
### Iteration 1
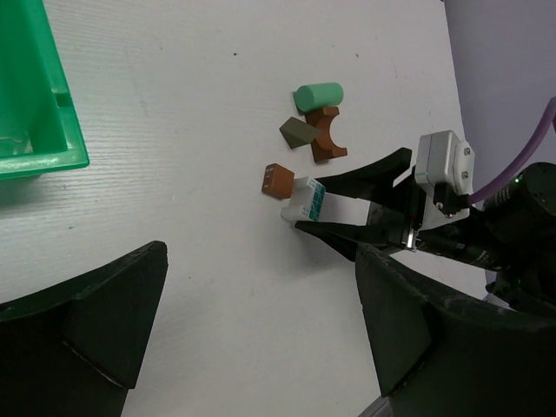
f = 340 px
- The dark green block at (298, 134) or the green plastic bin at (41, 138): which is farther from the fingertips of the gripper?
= dark green block
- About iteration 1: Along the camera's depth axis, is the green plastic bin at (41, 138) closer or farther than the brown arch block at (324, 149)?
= closer
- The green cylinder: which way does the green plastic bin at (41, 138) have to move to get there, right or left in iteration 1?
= right

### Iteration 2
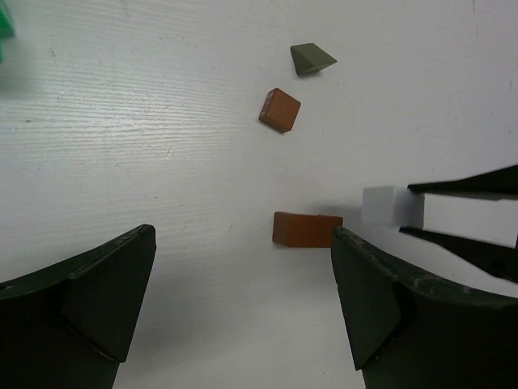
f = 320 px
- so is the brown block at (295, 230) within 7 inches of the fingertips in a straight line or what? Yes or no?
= Yes
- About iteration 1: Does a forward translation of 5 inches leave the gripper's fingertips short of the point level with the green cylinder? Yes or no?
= Yes
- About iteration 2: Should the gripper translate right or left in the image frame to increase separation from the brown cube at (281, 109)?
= left
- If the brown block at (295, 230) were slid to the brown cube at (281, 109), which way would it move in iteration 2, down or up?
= up
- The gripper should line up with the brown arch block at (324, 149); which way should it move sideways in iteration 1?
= right
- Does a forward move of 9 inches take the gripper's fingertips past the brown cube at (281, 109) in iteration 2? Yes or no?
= Yes
